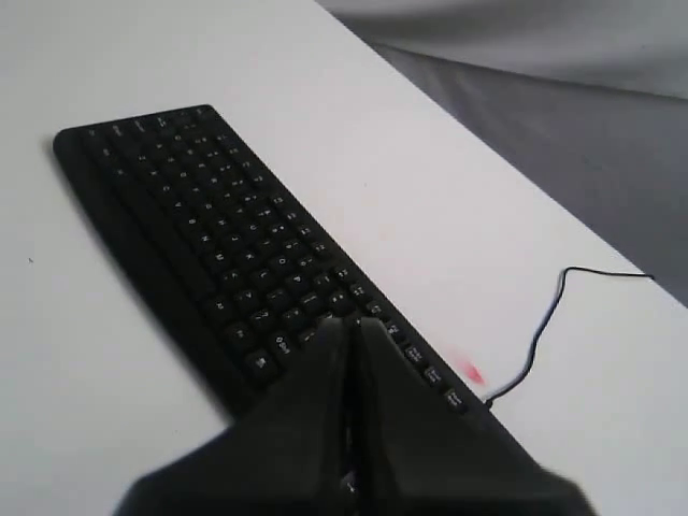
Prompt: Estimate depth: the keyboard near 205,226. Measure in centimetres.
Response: 39.2 cm

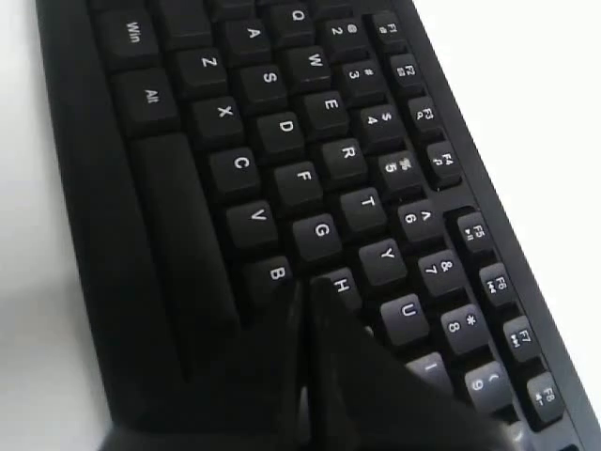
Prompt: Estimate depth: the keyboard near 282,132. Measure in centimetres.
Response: 15.9 cm

